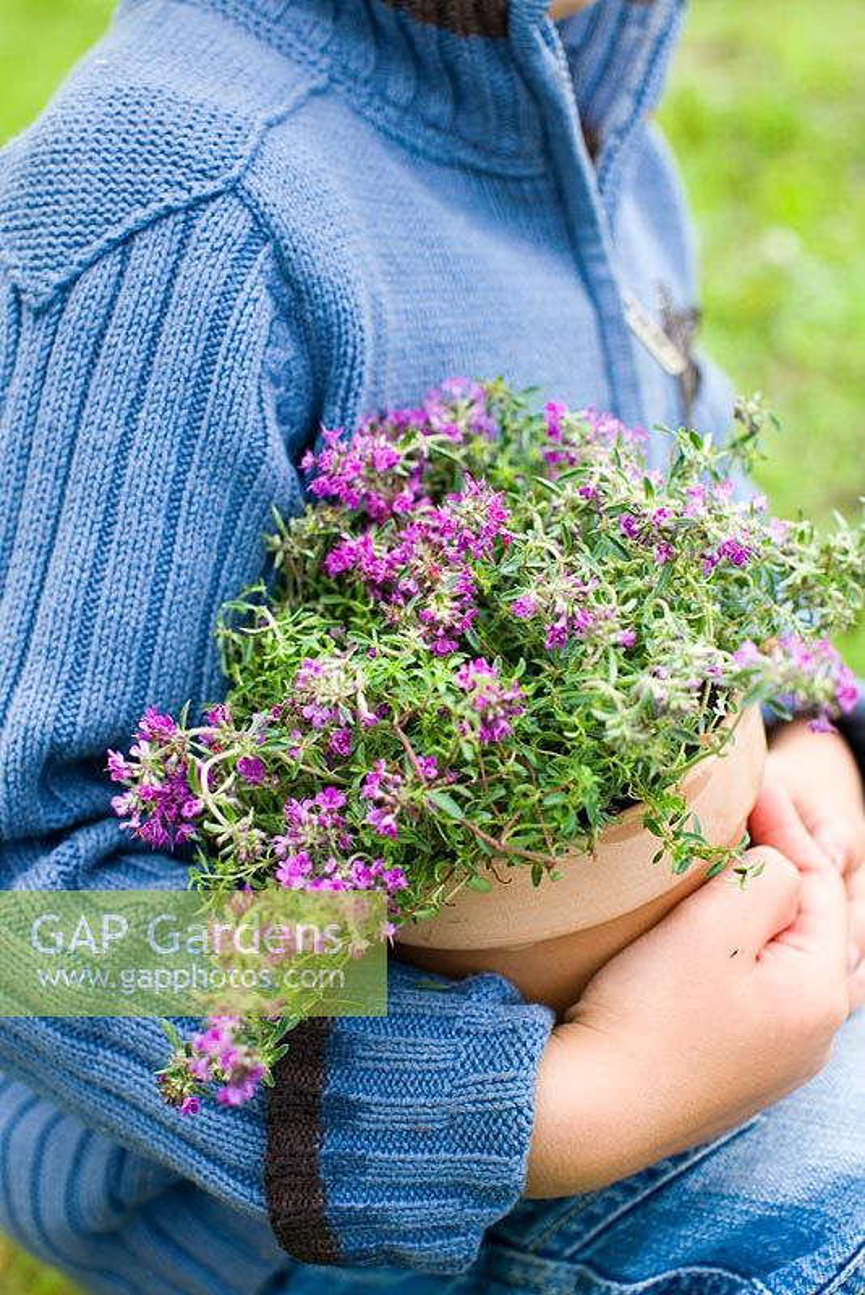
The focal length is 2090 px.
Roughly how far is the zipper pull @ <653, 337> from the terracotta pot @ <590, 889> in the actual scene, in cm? 32.2 cm
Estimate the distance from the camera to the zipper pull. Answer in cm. 91.7 cm
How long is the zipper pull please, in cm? 4.6 cm
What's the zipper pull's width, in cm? 1.1 cm
